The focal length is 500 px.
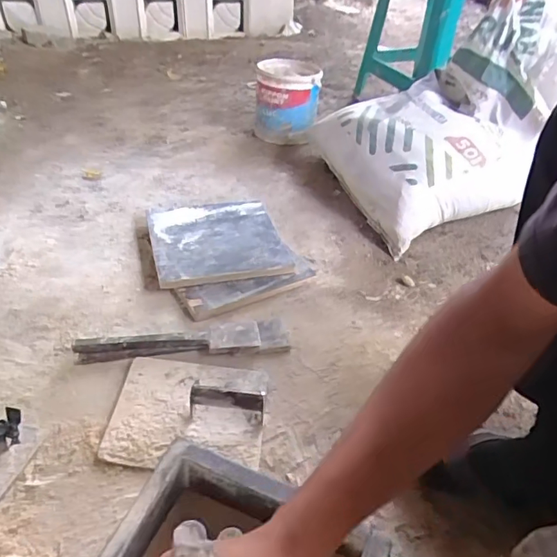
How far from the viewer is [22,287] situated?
840 mm

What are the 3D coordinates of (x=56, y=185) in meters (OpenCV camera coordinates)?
(-0.483, -0.204, 1.092)

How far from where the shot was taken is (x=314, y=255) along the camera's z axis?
1.01 m

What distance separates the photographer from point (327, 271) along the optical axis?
976 mm

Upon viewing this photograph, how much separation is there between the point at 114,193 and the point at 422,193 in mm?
667

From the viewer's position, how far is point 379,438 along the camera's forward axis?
36.2cm

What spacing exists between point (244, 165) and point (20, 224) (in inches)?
21.14

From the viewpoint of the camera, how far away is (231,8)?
222.5 centimetres

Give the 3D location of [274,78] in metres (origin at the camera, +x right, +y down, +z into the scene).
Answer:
(-0.011, -0.544, 1.330)

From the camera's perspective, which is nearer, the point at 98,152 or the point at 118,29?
the point at 98,152

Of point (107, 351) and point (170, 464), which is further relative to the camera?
point (107, 351)

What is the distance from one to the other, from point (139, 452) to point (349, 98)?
5.181ft

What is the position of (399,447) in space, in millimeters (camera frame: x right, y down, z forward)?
(88, 123, 367)

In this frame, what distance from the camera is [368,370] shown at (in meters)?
0.78

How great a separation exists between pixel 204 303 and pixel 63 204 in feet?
1.41

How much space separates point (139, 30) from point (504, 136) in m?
1.66

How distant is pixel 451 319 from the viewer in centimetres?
38.9

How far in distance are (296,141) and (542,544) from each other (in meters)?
1.09

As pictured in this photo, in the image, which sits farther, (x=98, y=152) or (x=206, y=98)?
(x=206, y=98)

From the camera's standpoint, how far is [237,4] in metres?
2.24

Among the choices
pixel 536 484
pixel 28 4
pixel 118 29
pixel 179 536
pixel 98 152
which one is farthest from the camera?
pixel 118 29

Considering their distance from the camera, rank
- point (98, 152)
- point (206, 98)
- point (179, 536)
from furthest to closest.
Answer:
point (206, 98) > point (98, 152) > point (179, 536)

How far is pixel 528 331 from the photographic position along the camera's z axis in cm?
38.4
